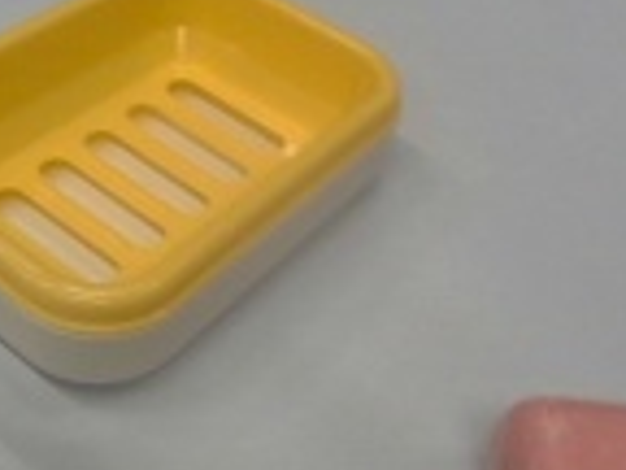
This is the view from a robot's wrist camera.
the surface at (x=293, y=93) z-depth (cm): 29
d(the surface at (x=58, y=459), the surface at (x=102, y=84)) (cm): 12
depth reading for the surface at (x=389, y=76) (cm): 26
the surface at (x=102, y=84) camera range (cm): 27
